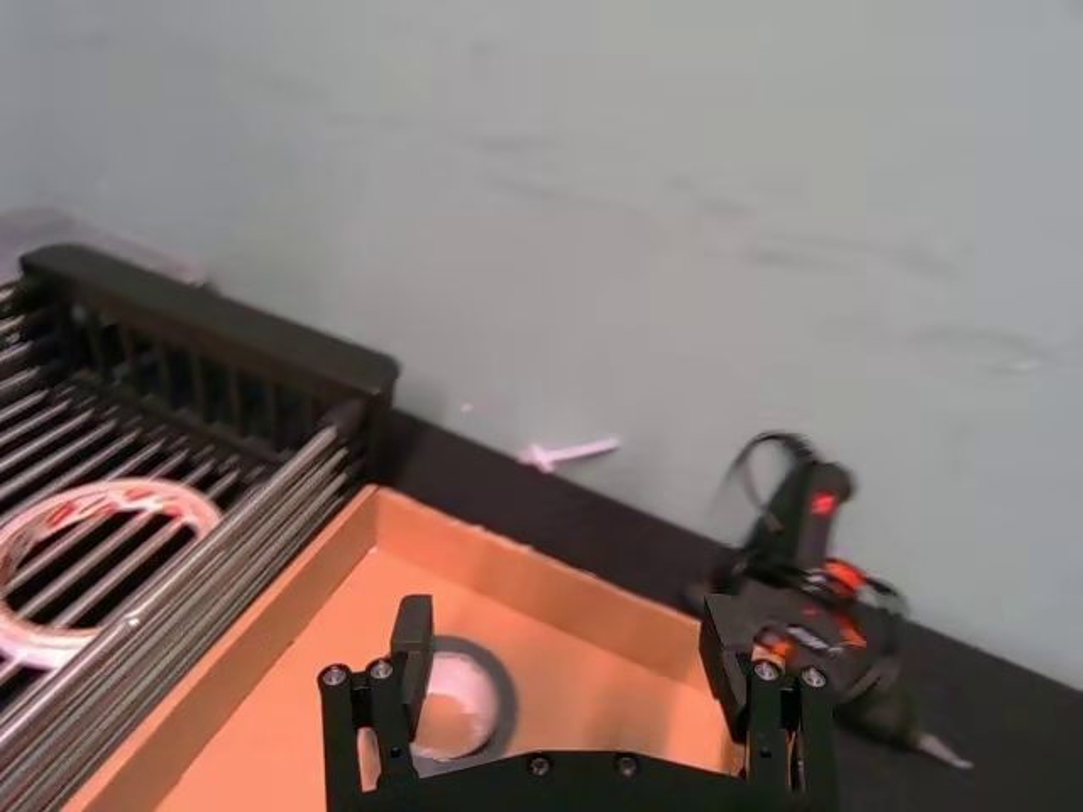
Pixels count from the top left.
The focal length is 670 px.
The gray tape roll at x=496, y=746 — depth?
Roughly 10.2 inches.

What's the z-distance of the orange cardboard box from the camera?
Roughly 12.2 inches.

